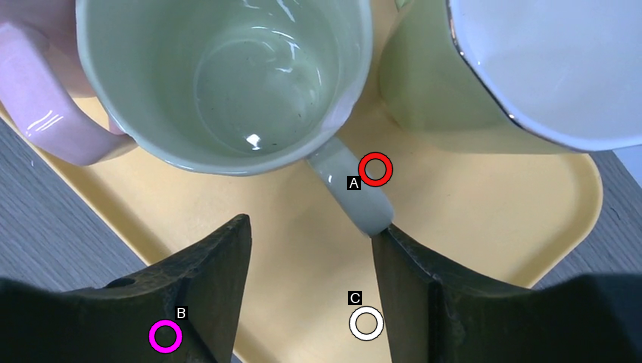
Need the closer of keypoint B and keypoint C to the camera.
keypoint B
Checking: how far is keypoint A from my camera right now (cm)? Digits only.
18.9
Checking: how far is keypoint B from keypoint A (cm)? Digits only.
14.5
